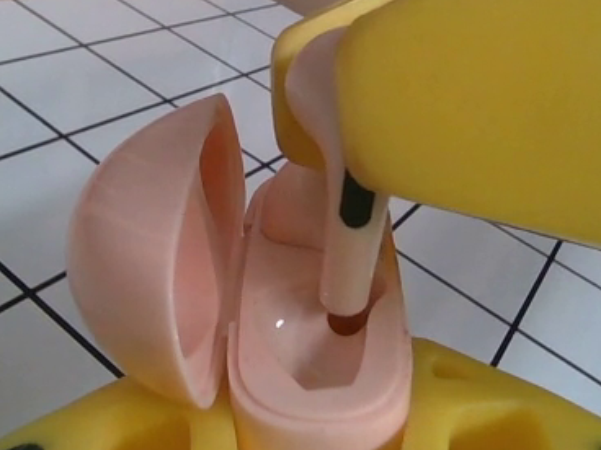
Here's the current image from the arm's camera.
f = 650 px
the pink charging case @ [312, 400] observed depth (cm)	6.5
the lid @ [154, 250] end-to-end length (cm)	3.2
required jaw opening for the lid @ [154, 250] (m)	0.021
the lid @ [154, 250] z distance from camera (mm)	64
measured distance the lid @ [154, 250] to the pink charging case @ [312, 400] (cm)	2.2
